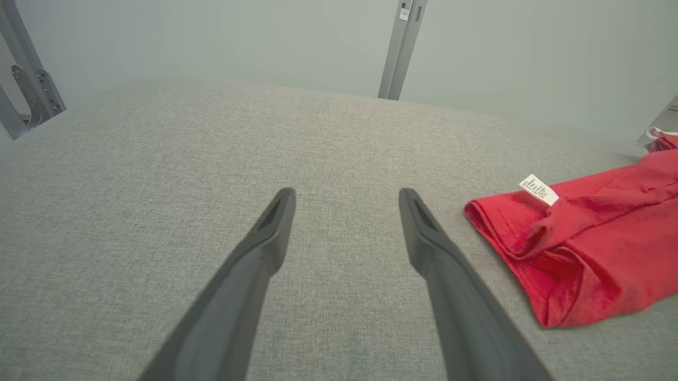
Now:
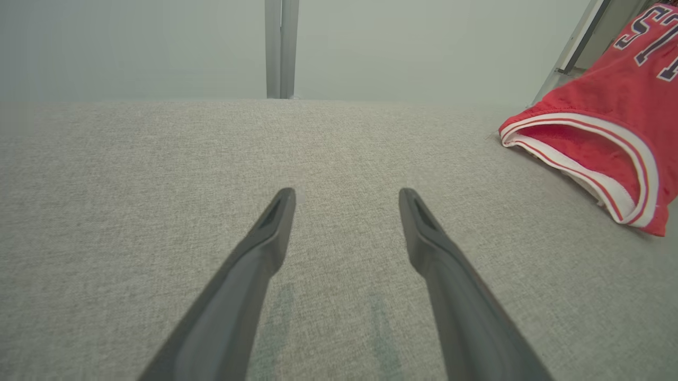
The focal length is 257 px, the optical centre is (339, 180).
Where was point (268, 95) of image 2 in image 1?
[377, 95]
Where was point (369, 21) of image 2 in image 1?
[478, 44]
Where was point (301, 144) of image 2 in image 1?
[425, 129]
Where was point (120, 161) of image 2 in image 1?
[325, 120]
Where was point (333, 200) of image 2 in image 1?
[448, 161]
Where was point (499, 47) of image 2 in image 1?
[610, 77]
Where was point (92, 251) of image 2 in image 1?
[329, 156]
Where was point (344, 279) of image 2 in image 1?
[455, 195]
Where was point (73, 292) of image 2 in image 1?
[326, 169]
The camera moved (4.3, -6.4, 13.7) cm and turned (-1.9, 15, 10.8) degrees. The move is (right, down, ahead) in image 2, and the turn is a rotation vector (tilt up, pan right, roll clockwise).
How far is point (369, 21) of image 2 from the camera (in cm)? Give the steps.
In image 1: (478, 44)
Lens distortion: small
Without the rotation = (478, 44) rotated by (1.9, -15, -10.8) degrees = (377, 29)
Shift in x = 377 - 369 = 8 px, too small to triangulate
Depth by eye ~ 62.8 cm
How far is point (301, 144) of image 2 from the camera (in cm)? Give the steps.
In image 1: (425, 129)
Lens distortion: small
Without the rotation = (425, 129) rotated by (1.9, -15, -10.8) degrees = (344, 114)
Shift in x = 344 - 301 = 43 px
Pixels from centre = 344 - 339 = 5 px
Depth = (focal length * move right - pixels from centre * move ahead) / shift = (257 * 4.3 - 5 * 13.7) / 43 = (1105.1 - 68.5) / 43 = 1036.6 / 43 = 24.1 cm
